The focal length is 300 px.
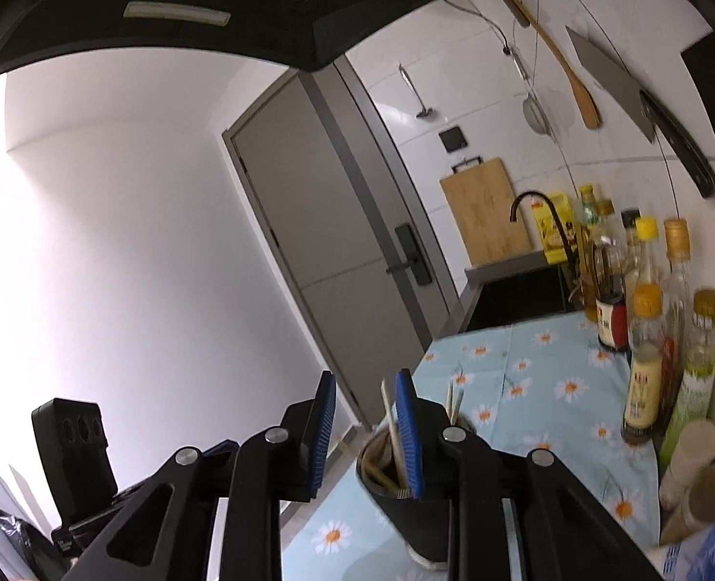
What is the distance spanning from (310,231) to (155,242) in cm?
81.7

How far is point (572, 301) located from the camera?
0.61 m

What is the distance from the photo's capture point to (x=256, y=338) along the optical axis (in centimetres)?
155.4

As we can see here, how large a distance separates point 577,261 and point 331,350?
1417 millimetres

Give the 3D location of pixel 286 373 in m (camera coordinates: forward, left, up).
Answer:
(1.649, 0.412, -0.476)

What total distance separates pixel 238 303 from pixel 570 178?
164.1 cm

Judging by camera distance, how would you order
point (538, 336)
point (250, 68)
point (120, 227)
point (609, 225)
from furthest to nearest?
point (250, 68), point (120, 227), point (538, 336), point (609, 225)

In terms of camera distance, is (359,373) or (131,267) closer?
(131,267)

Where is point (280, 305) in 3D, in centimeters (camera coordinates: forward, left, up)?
(173.4, 45.9, -8.8)

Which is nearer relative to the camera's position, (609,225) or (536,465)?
(536,465)

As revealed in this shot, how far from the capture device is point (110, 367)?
91.6 cm

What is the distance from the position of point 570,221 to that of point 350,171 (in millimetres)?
946

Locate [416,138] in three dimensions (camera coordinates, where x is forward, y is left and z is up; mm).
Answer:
(1062, -230, 611)

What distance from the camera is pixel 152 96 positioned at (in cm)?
115.0

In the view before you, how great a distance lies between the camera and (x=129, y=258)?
1089mm

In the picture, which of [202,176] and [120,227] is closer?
[120,227]

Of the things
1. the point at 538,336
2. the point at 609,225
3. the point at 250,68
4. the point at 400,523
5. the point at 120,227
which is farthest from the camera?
the point at 250,68

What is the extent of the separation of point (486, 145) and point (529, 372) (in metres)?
0.84

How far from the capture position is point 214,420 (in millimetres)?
1236

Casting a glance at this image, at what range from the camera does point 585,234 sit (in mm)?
453

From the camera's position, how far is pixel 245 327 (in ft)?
4.99

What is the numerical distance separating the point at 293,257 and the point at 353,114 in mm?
848

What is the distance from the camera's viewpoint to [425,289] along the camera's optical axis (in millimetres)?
1322
